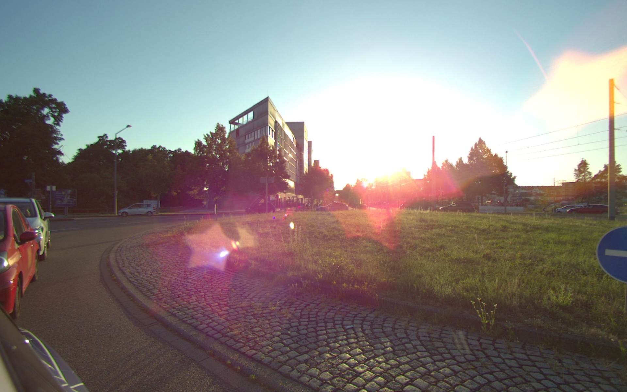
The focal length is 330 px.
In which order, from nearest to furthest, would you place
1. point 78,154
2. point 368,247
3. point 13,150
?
point 368,247, point 13,150, point 78,154

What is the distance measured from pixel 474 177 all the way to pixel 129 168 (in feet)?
250

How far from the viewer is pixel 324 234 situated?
11056mm

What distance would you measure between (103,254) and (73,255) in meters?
0.73

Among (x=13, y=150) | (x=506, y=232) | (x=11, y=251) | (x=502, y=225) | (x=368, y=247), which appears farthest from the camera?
(x=13, y=150)

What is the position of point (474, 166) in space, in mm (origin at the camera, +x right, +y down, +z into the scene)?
(33978, -5692, 66803)

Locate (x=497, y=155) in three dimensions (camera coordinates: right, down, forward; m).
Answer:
(38.68, -7.76, 66.60)

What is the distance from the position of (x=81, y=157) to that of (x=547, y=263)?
73.9 meters

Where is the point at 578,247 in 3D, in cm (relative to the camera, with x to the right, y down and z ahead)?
(637, 120, 769)

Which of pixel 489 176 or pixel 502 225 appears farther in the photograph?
pixel 489 176

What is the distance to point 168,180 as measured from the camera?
4359 cm

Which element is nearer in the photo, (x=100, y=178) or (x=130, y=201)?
(x=100, y=178)

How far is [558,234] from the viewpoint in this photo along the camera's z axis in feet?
31.4

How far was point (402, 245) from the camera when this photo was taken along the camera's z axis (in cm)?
822

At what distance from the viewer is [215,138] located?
48.6 metres

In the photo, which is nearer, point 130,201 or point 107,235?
point 107,235

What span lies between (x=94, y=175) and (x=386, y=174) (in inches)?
1857

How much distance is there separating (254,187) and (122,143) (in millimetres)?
37595

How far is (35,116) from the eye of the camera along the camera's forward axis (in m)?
43.0

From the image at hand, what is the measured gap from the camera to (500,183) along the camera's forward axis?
6386cm

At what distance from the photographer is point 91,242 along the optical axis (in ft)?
38.4

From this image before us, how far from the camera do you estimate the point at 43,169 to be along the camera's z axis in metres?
39.8

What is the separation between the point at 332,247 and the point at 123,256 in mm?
5425
